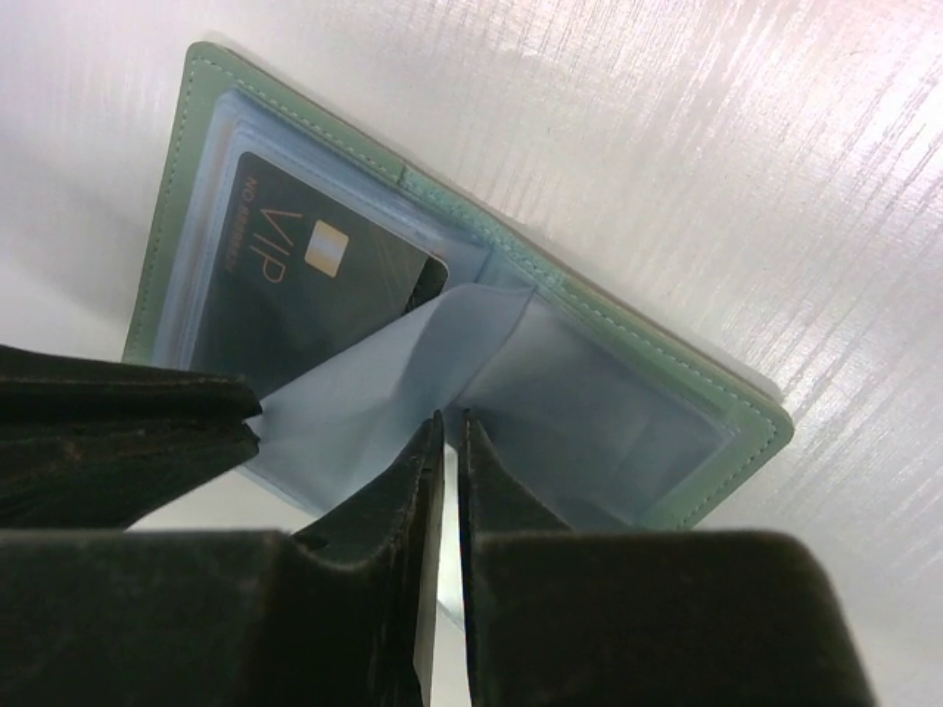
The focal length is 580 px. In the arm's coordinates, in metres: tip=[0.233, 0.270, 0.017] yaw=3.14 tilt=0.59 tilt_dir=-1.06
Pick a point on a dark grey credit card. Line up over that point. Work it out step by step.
Dark grey credit card: at (310, 279)
Going straight down, the gripper lands at: (460, 421)
Offset right in the image: about -0.033 m
Offset up in the image: about 0.040 m
Image right, in the arm's axes = (cos(yaw), sin(yaw)) = (cos(3.14), sin(3.14)) = (-1.000, 0.002)
Image up, in the arm's axes = (-sin(yaw), cos(yaw)) = (-0.002, -1.000)
Move = offset right * image right + offset up * image up = -0.033 * (-1.000, 0.002) + 0.040 * (-0.002, -1.000) = (0.033, -0.040) m
Goal = tip + move = (0.233, 0.270) + (0.033, -0.040) = (0.266, 0.230) m
Length of the move = sqrt(0.033^2 + (-0.040)^2) = 0.052 m
Lined up before the move (within 0.02 m)? 0.052 >= 0.02, so no
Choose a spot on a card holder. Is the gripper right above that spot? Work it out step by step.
Card holder: at (626, 430)
Going straight down, the gripper lands at: (460, 421)
Offset right in the image: about 0.043 m
Offset up in the image: about 0.006 m
Image right, in the arm's axes = (cos(yaw), sin(yaw)) = (cos(3.14), sin(3.14)) = (-1.000, 0.002)
Image up, in the arm's axes = (-sin(yaw), cos(yaw)) = (-0.002, -1.000)
Move = offset right * image right + offset up * image up = 0.043 * (-1.000, 0.002) + 0.006 * (-0.002, -1.000) = (-0.043, -0.006) m
Goal = tip + move = (0.233, 0.270) + (-0.043, -0.006) = (0.190, 0.264) m
Length of the move = sqrt((-0.043)^2 + (-0.006)^2) = 0.043 m
Lined up (within 0.02 m)? 0.043 >= 0.02, so no
